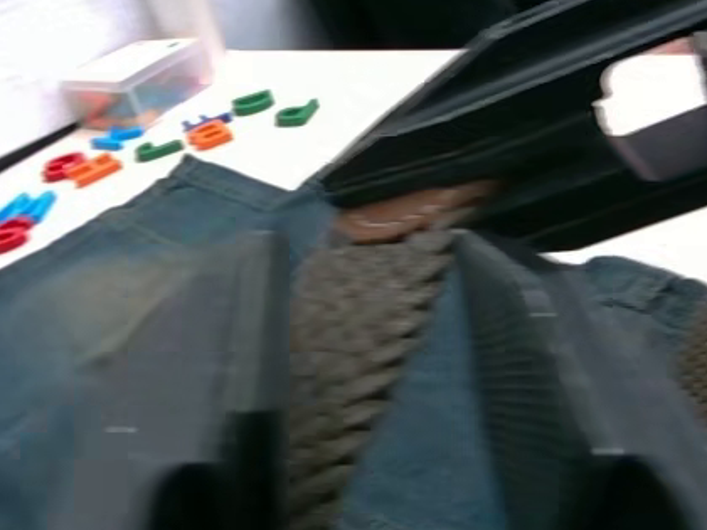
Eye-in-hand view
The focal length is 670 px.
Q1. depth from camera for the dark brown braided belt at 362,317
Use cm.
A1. 9.5 cm

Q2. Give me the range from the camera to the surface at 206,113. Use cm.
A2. 64.2 cm

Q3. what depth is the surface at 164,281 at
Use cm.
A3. 39.4 cm

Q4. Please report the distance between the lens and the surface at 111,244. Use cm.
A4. 44.7 cm

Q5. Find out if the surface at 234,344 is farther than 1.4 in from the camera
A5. yes

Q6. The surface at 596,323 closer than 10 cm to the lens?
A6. yes

